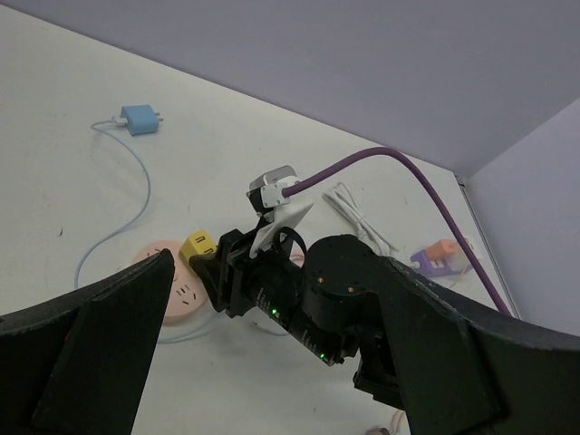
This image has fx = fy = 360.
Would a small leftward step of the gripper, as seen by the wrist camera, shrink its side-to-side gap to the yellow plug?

Yes.

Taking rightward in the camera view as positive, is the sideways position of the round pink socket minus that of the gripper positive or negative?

Negative.

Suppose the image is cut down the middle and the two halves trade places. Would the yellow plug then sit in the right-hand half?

Yes.

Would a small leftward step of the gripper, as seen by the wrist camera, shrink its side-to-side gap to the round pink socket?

Yes.

